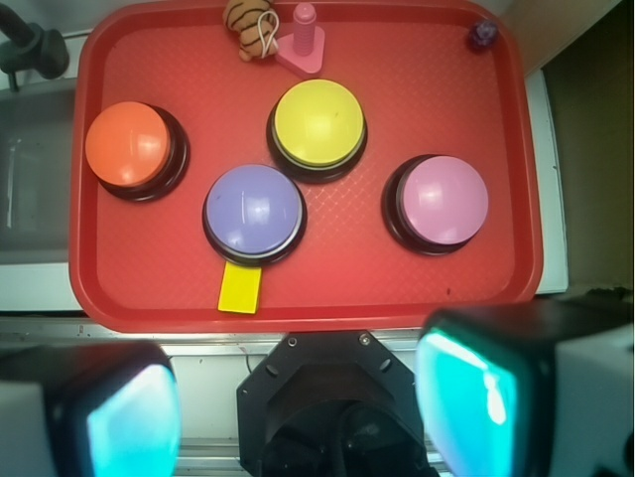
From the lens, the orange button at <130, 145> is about 253mm away.
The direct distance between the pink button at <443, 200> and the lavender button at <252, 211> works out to 150mm.
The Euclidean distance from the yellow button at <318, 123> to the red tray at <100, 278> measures 229mm.
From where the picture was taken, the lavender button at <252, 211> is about 252mm away.
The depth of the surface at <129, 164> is 255mm.
